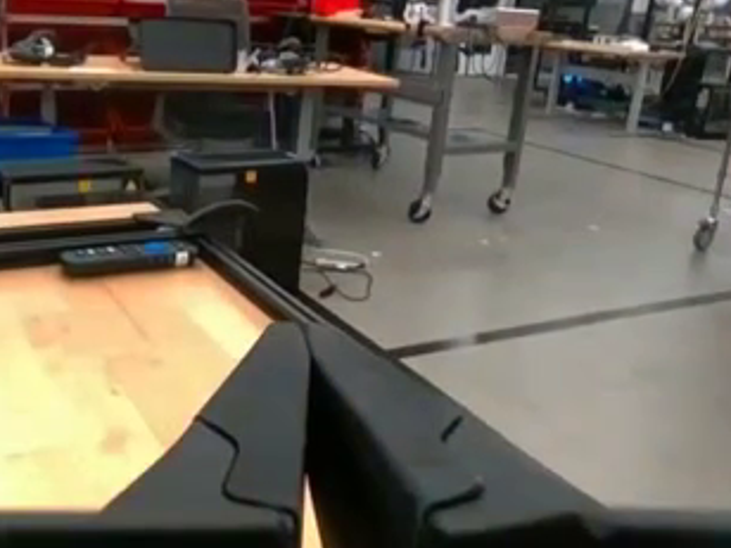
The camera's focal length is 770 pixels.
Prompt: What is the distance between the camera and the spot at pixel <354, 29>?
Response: about 12.5 feet

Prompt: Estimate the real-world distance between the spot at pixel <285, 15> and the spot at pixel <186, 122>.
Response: about 2.7 feet

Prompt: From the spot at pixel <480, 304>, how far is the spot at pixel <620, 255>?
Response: about 3.6 feet

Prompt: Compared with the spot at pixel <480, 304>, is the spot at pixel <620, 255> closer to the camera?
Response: no

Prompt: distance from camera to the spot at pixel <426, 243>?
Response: about 12.2 feet

